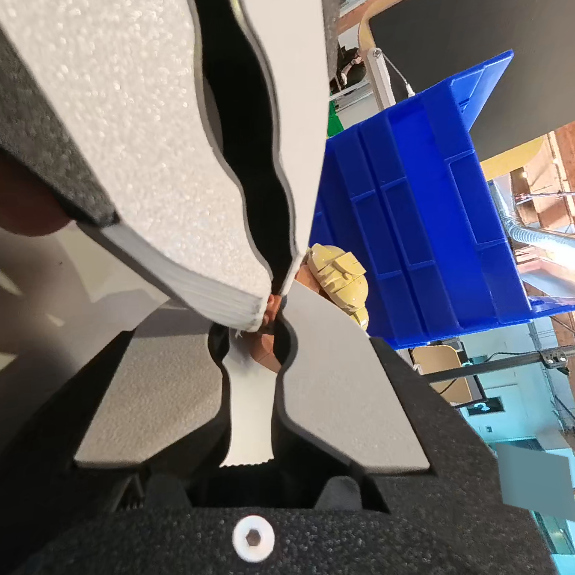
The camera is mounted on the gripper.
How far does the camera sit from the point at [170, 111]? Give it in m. Its depth is about 0.053 m.
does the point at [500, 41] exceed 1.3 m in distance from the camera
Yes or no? No
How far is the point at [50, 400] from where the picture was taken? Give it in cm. Approximately 6.9 cm.
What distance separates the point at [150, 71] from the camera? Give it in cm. It's 4.9 cm away.
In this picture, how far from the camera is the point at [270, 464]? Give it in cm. About 16.3 cm from the camera.
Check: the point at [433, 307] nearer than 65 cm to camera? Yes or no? Yes
